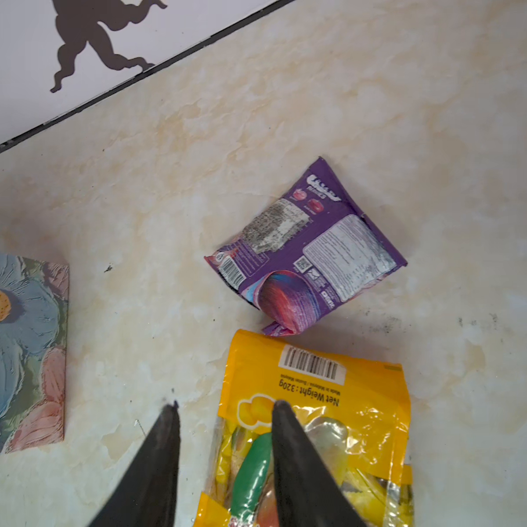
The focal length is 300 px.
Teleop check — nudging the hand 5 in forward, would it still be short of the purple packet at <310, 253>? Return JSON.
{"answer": true}
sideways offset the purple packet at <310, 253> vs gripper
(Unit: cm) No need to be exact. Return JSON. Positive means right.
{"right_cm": 8}
